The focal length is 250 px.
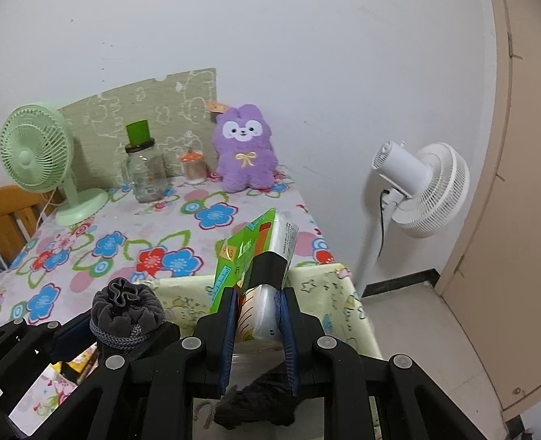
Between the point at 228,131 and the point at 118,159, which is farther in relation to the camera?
the point at 118,159

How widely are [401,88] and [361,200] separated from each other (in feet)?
1.341

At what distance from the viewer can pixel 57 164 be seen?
0.378m

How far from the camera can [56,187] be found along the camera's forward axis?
0.416 meters

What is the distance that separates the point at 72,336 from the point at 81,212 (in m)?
0.554

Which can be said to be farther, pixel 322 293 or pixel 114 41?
pixel 114 41

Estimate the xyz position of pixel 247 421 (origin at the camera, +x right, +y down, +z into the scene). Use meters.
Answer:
(-0.017, 0.172, 0.161)

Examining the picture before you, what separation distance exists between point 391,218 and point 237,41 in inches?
25.11

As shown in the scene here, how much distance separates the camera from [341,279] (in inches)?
8.13

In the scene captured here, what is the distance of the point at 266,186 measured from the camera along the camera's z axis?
1.825 ft

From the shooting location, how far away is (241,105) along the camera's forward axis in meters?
0.594

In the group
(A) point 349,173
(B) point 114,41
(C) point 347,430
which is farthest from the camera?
(A) point 349,173

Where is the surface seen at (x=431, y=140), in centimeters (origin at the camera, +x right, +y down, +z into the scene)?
(57.8, -28.8, 72.2)

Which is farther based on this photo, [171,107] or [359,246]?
[359,246]

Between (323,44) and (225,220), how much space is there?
522mm

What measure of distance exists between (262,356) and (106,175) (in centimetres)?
67.5

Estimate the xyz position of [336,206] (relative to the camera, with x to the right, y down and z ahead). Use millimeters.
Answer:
(219, -47, 810)

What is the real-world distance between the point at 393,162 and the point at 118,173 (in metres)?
0.751

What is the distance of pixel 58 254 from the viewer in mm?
379

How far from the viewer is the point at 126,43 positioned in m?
0.435

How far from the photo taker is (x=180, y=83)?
53.2 centimetres

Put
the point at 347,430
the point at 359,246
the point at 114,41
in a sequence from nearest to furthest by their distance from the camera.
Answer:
1. the point at 347,430
2. the point at 114,41
3. the point at 359,246

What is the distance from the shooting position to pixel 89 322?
9.4cm
